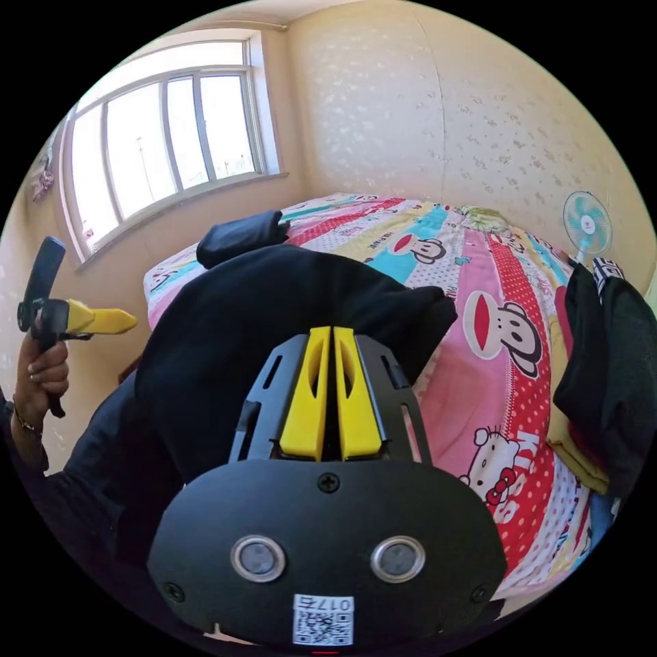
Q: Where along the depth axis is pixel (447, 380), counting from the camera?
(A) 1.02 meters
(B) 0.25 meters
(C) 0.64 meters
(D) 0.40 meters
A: (B)
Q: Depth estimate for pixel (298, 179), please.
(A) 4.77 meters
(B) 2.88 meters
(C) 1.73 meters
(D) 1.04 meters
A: (C)
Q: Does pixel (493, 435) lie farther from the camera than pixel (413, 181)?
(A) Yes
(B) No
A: (B)
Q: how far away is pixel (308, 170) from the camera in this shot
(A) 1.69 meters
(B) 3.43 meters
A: (A)
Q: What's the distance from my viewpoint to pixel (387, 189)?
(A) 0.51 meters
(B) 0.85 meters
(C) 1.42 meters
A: (C)
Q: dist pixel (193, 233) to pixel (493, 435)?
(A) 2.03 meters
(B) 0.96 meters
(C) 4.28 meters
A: (A)
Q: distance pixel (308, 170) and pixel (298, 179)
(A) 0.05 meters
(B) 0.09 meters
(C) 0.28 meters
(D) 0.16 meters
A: (D)
